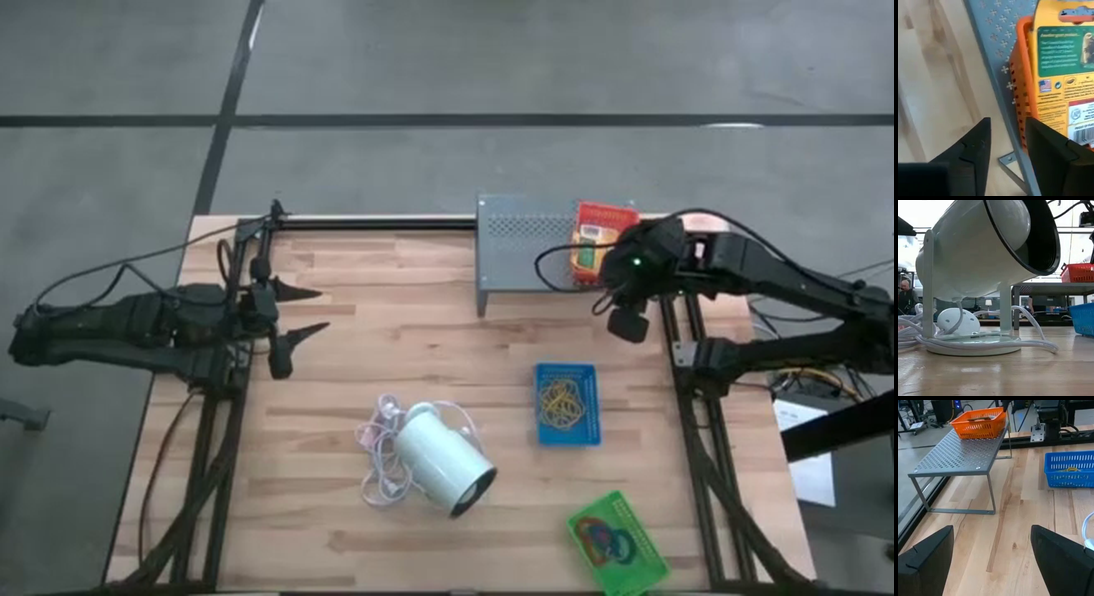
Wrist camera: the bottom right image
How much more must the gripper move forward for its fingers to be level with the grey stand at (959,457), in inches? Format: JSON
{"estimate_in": 15}
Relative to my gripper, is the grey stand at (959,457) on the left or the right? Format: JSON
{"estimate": "left"}
